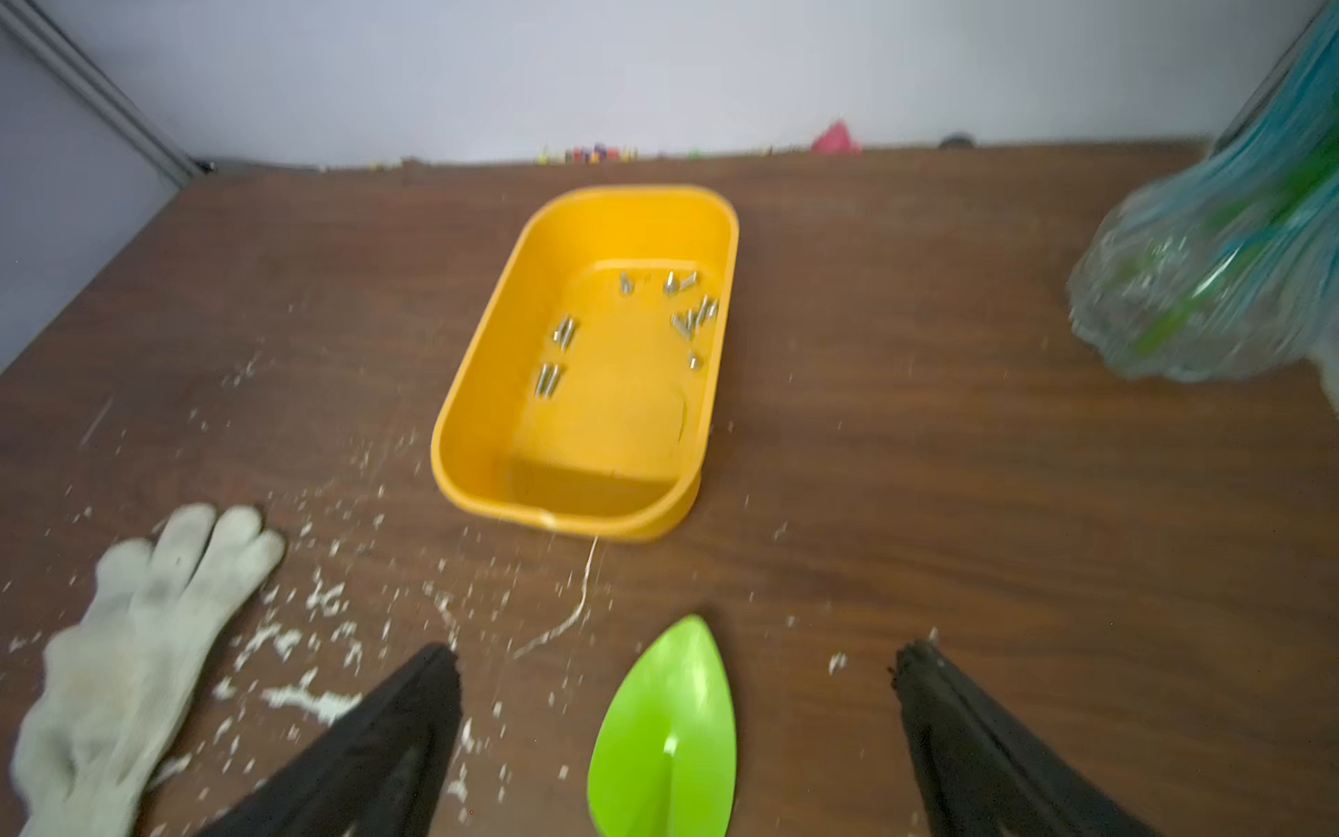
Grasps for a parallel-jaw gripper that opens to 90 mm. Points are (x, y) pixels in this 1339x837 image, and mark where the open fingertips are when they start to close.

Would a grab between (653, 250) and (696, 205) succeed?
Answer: Yes

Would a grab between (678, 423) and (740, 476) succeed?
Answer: Yes

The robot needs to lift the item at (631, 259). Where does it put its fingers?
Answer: [[694, 359], [748, 365]]

